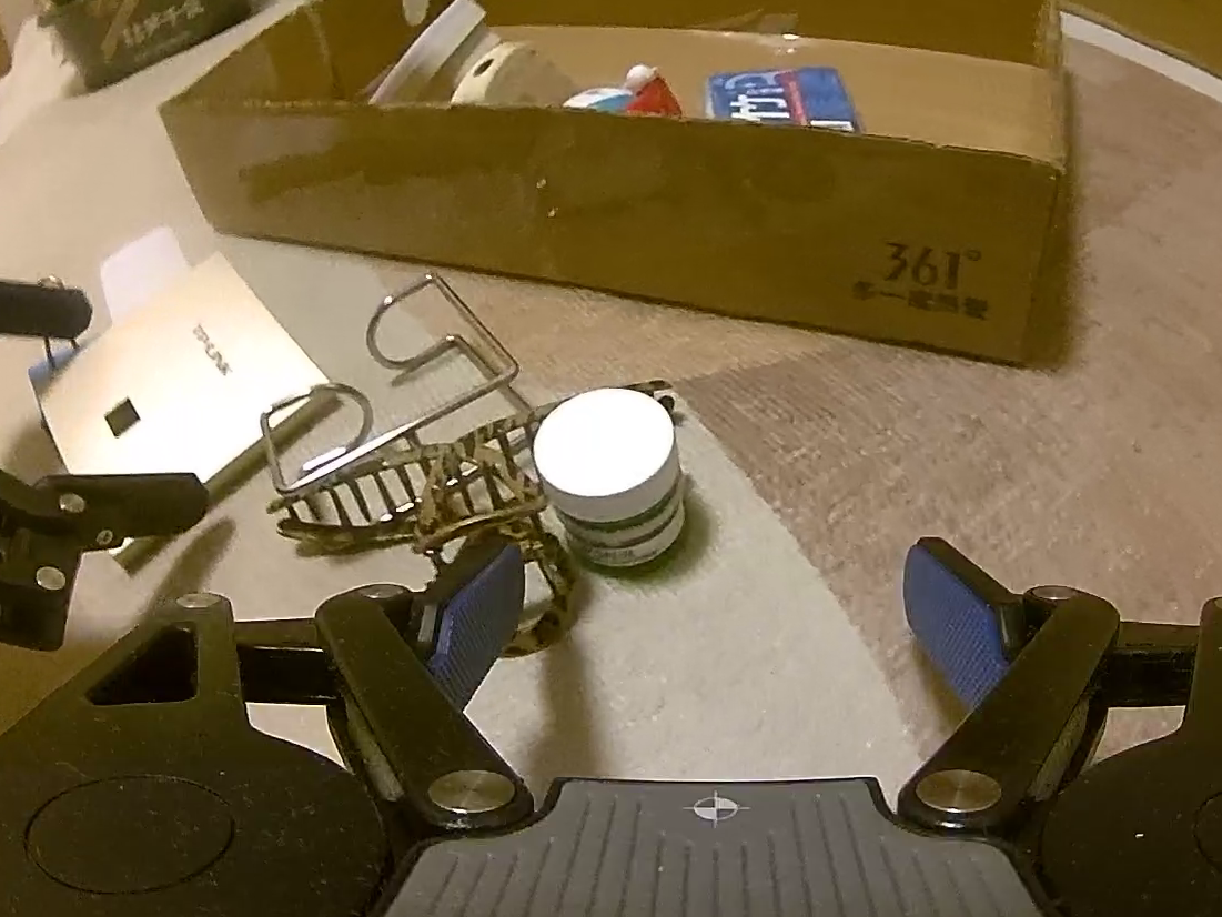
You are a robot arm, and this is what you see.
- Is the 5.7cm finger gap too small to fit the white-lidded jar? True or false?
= false
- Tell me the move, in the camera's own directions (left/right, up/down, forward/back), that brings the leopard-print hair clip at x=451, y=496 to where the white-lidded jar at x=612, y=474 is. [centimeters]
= right 4.0, then up 0.8, then back 1.4
